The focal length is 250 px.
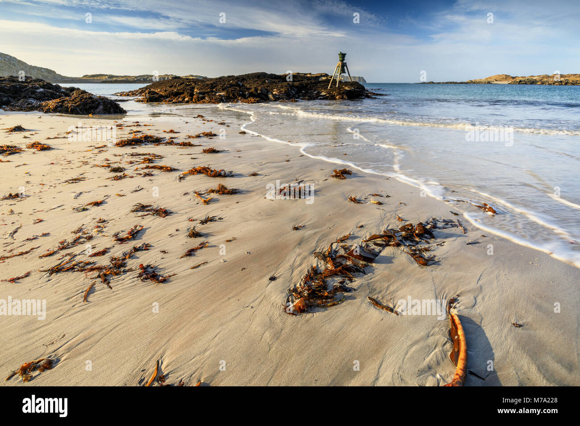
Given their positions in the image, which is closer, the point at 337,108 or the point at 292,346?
the point at 292,346

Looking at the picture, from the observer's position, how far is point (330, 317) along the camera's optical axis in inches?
90.0

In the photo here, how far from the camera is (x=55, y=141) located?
26.7ft

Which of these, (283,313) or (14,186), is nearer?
(283,313)

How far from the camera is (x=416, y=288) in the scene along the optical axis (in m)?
2.58

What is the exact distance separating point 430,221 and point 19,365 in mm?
4758

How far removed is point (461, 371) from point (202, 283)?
2384 mm

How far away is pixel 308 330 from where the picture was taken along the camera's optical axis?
2.16 metres

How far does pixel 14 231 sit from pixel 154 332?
3003 millimetres

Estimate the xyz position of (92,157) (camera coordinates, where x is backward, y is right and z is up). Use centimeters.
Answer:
(-654, -523, 146)

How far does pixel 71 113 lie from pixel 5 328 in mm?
18943

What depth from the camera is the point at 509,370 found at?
1.82 metres

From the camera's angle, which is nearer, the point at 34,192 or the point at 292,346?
the point at 292,346

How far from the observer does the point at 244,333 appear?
6.95 ft

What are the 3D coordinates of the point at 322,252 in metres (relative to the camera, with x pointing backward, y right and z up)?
(-3.16, 0.41, -0.51)

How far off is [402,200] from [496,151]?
586 centimetres

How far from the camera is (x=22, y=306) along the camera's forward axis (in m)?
2.35

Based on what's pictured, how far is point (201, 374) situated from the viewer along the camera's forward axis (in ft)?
5.91

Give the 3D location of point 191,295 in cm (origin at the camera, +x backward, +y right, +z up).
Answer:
(-252, -101, -85)

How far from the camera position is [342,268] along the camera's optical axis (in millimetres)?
2816

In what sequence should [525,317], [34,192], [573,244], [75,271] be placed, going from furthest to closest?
[34,192] → [573,244] → [75,271] → [525,317]

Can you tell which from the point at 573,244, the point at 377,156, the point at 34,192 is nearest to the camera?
the point at 573,244
